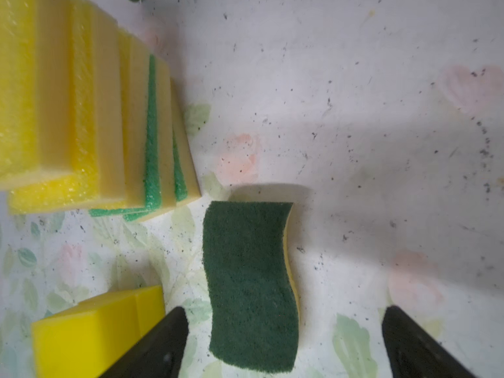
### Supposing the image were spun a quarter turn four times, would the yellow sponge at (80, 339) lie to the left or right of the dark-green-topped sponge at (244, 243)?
left

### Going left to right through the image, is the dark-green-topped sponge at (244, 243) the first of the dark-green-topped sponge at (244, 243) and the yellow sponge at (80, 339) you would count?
no

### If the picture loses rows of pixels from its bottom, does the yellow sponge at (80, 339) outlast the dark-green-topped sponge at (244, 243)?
no

